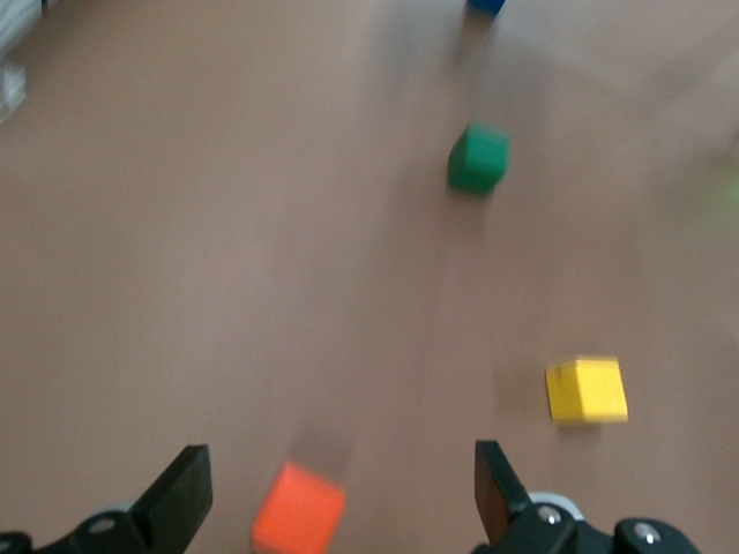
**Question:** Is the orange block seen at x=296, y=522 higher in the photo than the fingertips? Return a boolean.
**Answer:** False

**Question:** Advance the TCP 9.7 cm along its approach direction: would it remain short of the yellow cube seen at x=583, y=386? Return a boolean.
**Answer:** True

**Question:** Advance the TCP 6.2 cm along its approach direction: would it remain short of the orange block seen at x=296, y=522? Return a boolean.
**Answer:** True

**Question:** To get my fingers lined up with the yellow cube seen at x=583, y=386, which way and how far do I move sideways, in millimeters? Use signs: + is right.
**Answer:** 203

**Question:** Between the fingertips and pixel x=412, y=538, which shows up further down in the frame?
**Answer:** Pixel x=412, y=538

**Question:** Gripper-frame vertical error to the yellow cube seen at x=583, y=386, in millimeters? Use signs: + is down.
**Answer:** 54

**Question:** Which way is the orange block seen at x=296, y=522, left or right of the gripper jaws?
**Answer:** left

